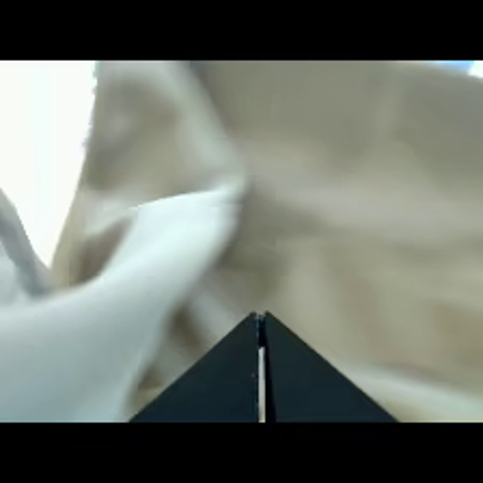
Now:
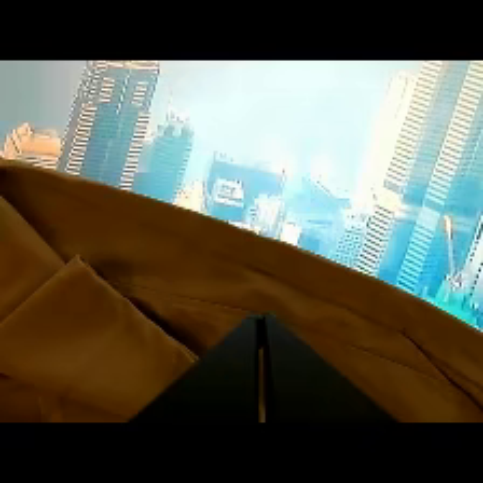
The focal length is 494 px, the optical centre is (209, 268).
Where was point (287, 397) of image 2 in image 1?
on the gripper
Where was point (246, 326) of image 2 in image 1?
on the gripper
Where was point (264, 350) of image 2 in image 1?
on the gripper
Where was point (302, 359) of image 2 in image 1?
on the gripper
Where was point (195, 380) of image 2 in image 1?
on the gripper
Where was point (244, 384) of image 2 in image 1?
on the gripper
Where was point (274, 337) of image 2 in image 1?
on the gripper
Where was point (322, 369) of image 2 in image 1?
on the gripper
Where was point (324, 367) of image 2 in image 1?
on the gripper
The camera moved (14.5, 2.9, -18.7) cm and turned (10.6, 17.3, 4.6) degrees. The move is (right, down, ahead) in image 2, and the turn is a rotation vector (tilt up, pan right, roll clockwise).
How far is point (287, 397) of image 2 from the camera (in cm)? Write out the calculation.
Match in image 1: it moves with the camera, so can't triangulate
Estimated depth ≈ 11.2 cm
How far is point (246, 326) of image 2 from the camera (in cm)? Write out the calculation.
Match in image 1: it moves with the camera, so can't triangulate
Estimated depth ≈ 15.2 cm
